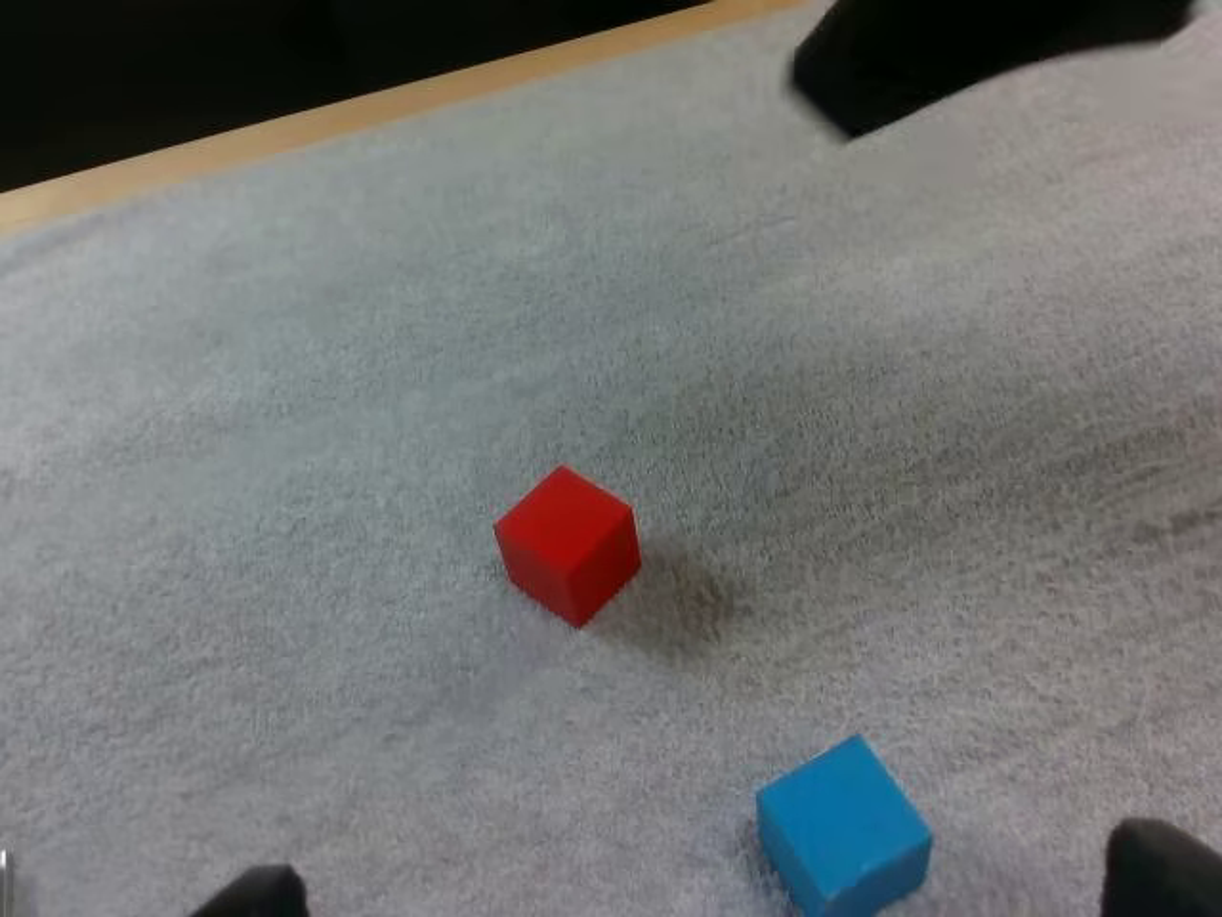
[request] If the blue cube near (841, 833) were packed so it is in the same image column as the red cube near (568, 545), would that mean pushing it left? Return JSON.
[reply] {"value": "yes"}
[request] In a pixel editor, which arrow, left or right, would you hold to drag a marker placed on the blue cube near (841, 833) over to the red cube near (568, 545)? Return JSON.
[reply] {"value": "left"}
